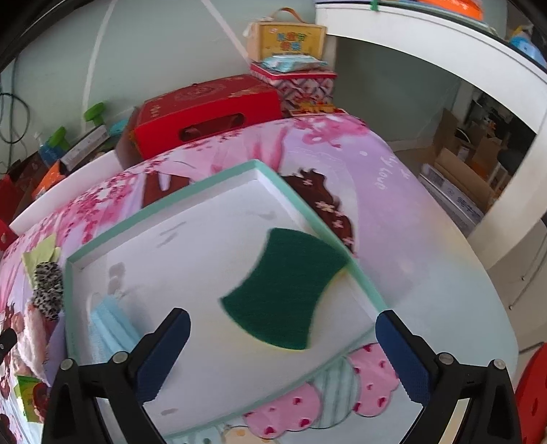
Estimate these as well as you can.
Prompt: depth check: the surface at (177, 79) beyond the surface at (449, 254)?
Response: Yes

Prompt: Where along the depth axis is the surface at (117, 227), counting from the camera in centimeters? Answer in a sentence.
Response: Seen from the camera, the surface at (117, 227) lies at a depth of 22.4 cm.

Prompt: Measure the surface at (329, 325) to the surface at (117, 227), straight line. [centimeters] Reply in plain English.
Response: Straight-line distance, the surface at (329, 325) to the surface at (117, 227): 25.9 cm.

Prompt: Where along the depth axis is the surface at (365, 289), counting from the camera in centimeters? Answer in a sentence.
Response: The range from the camera to the surface at (365, 289) is 17.1 cm.

